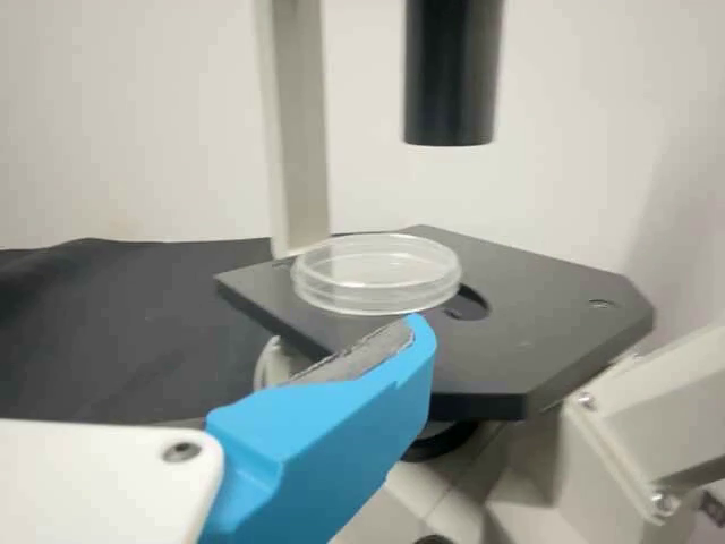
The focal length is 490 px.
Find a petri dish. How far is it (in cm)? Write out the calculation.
Pixel: (376, 270)
Edge pixels: (290, 274), (461, 274)
Apparent size = 461 − 290 = 171 px
Real size ≈ 9.4 cm
Depth = focal length × real size ÷ apparent size = 490 × 9.4 ÷ 171 = 26.9 cm
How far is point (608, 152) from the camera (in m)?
0.662
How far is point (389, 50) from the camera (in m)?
0.913
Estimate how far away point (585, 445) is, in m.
0.186
